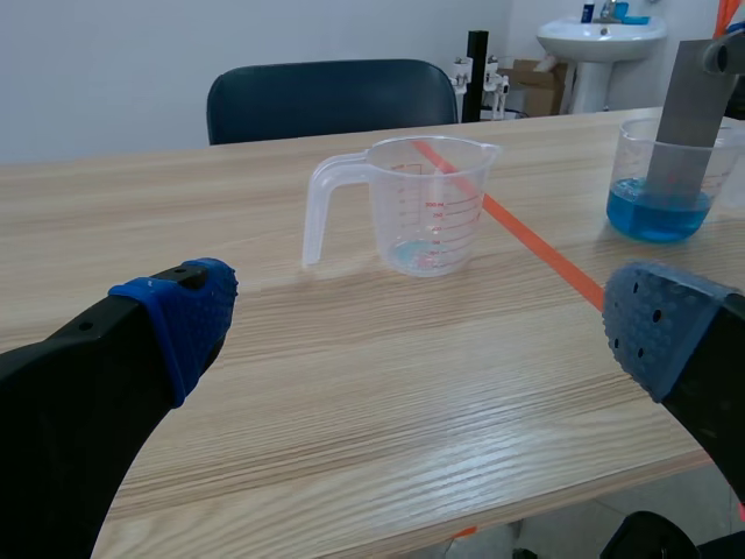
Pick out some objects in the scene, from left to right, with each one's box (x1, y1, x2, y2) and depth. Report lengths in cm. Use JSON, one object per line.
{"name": "dark green chair", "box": [207, 59, 457, 144], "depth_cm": 75.4}
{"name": "clear plastic measuring cup", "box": [303, 136, 502, 277], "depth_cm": 29.5}
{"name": "black vertical post", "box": [462, 30, 489, 122], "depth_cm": 182.2}
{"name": "brown cardboard box", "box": [499, 59, 567, 118], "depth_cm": 245.2}
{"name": "white pedestal sink", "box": [538, 17, 667, 113], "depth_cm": 213.3}
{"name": "clear plastic measuring cup", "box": [606, 119, 745, 242], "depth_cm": 36.3}

